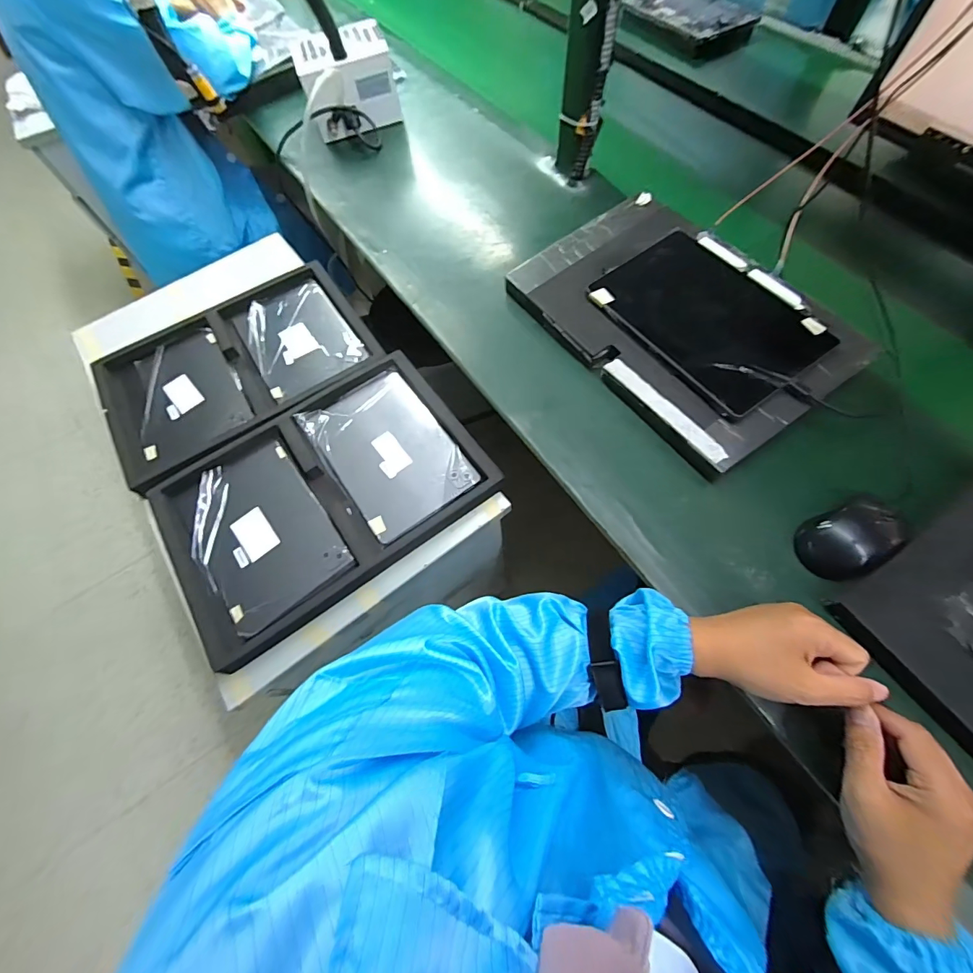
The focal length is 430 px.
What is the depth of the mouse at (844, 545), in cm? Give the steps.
Edge pixels: (800, 563), (902, 519)
True size: about 11.3 cm
Apparent size = sqrt((902 - 800)^2 + (563 - 519)^2) = 111 px
Depth = focal length * true size / apparent size = 430 * 11.3 / 111 = 43.8 cm
